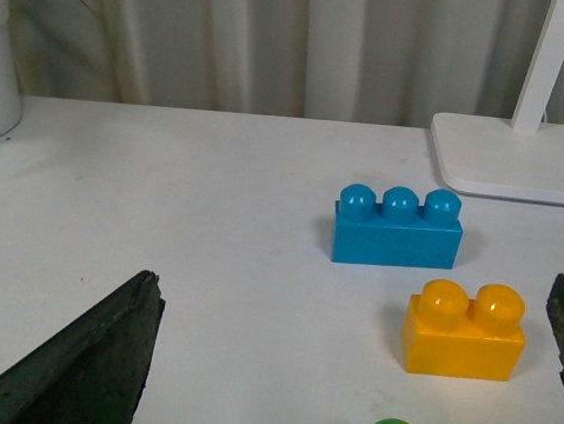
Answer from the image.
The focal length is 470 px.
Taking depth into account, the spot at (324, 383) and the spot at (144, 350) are twenty-one centimetres apart.
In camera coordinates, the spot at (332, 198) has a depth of forty-four centimetres.
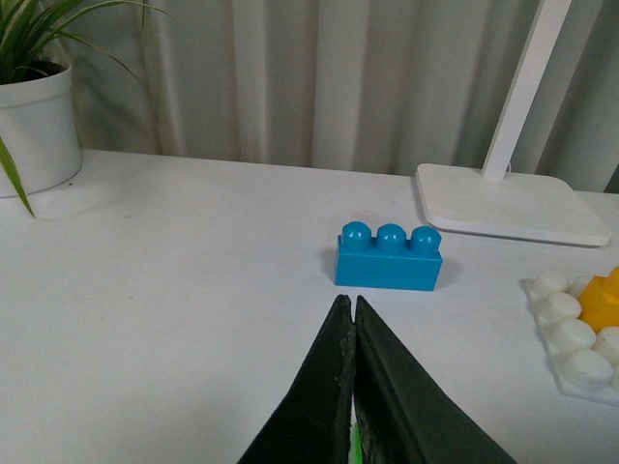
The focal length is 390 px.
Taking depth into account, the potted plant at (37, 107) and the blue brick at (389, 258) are forty-three centimetres apart.
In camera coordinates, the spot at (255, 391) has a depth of twenty-eight centimetres.
